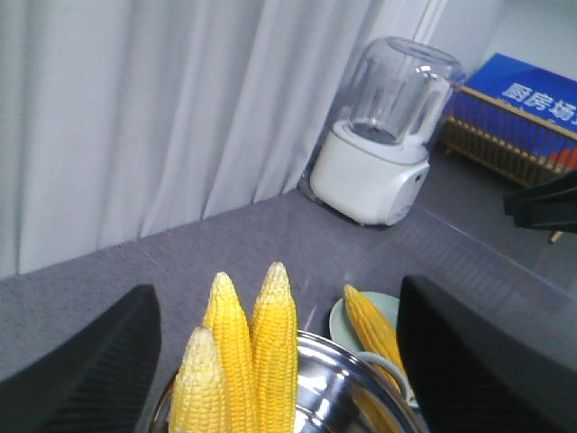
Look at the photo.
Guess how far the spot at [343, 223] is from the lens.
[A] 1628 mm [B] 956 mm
B
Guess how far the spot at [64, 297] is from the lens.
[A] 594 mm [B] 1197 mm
A
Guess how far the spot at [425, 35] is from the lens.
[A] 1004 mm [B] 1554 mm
A
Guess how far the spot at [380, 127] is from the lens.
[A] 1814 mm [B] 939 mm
B
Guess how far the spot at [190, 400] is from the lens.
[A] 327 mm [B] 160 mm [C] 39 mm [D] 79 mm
A
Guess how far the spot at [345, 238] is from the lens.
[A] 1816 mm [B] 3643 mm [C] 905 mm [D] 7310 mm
C
